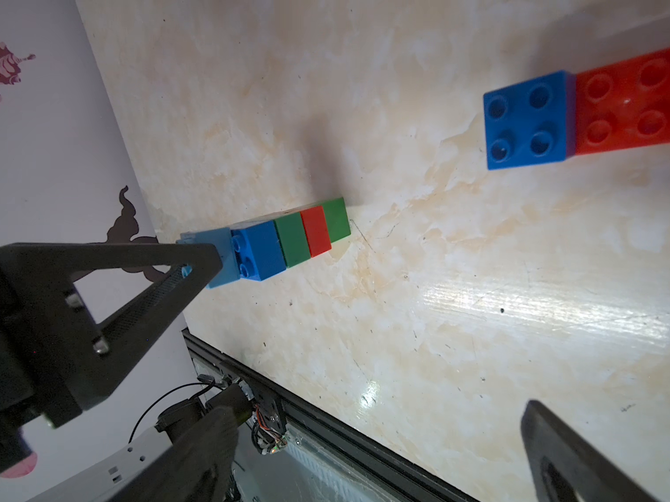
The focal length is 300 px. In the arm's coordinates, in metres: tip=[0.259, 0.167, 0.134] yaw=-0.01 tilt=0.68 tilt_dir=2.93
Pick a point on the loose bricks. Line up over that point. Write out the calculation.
Loose bricks: pixel (627, 100)
Where the gripper would land: (505, 284)
Offset right in the image ≈ 0.041 m
Offset up in the image ≈ 0.094 m
Image right, in the arm's axes = (cos(yaw), sin(yaw)) = (cos(-0.01), sin(-0.01)) = (1.000, -0.010)
Image up, in the arm's axes = (-sin(yaw), cos(yaw)) = (0.010, 1.000)
Move = offset right × image right + offset up × image up = 0.041 × (1.000, -0.010) + 0.094 × (0.010, 1.000) = (0.042, 0.094) m
Goal = tip + move = (0.259, 0.167) + (0.042, 0.094) = (0.301, 0.261) m
Distance to move = √(0.042² + 0.094²) = 0.103 m
Lined up already (within 0.02 m)? 0.103 ≥ 0.02, so no
